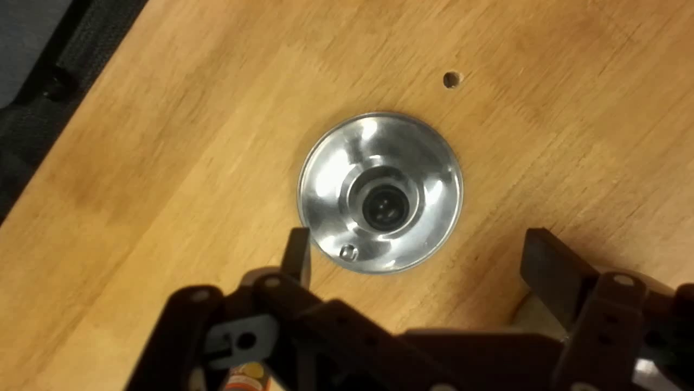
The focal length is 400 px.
1. I'm curious how wide the lid at (379, 192) is. Answer in centimetres. Tell me briefly.
Approximately 9.4 centimetres.
2. Tell me how far into the scene the lid at (379, 192) sits, measured from the camera. Answer in centimetres. Tell me briefly.
Looks like 20.8 centimetres.
